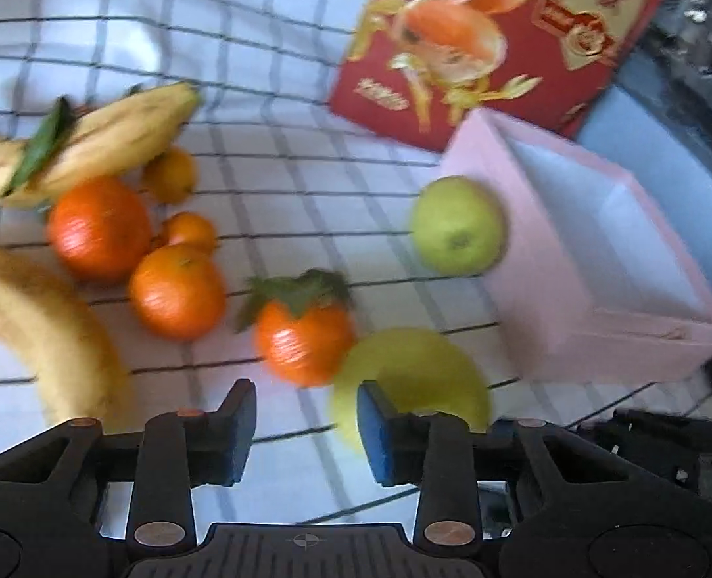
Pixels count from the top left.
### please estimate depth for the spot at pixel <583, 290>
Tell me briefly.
About 23.8 cm from the camera.

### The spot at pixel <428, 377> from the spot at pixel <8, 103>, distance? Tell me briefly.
They're about 28.7 cm apart.

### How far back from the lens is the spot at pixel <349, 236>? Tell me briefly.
Its depth is about 30.1 cm.

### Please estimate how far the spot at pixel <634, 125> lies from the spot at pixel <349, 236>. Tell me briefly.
Somewhere around 34.1 cm.

